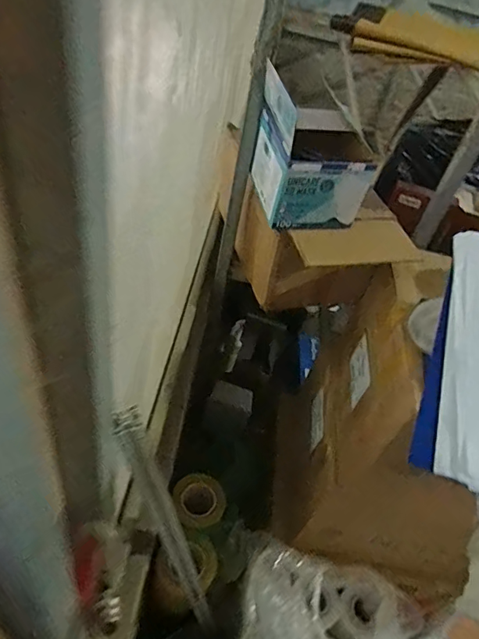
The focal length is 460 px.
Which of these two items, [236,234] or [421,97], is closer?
[236,234]

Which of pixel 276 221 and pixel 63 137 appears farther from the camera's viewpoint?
pixel 276 221

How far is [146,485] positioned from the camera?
0.778 meters

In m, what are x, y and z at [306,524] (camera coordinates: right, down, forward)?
(0.146, 0.445, 1.004)

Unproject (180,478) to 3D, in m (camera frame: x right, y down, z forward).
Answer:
(-0.153, 0.412, 1.197)

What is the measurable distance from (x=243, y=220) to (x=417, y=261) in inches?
14.85

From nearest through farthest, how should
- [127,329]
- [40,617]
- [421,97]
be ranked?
[40,617] < [127,329] < [421,97]

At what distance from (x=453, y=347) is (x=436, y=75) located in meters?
1.051

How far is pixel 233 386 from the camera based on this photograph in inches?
55.00

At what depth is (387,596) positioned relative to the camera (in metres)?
1.000

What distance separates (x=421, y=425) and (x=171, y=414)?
551mm

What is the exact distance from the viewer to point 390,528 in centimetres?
102.0

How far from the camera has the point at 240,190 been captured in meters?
0.987

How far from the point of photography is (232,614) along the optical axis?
104.9cm

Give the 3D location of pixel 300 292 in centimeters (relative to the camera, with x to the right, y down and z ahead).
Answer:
(13.7, -6.1, 104.4)

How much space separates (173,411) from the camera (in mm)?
892

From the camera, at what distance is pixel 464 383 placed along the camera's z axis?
0.441 meters

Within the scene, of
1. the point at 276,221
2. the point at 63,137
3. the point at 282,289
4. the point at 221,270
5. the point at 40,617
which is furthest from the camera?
the point at 221,270

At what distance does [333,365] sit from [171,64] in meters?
0.825

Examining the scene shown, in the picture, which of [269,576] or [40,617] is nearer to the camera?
[40,617]

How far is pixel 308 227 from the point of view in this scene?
34.12 inches

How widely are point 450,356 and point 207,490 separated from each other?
32.80 inches

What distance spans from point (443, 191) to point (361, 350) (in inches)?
14.65
